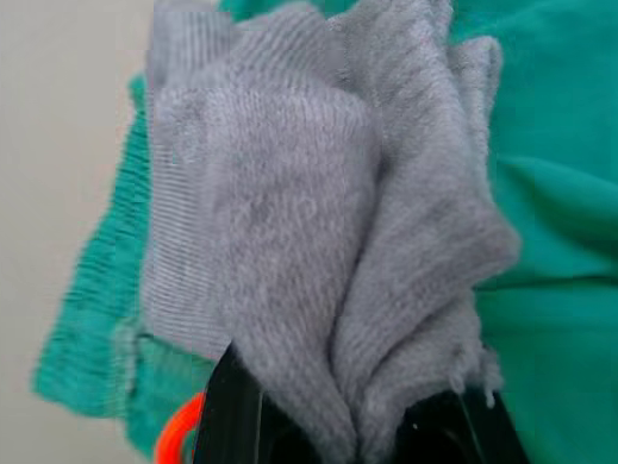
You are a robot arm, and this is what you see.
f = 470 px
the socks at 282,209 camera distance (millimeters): 65
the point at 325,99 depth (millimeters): 75
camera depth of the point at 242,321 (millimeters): 61
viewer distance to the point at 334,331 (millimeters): 64
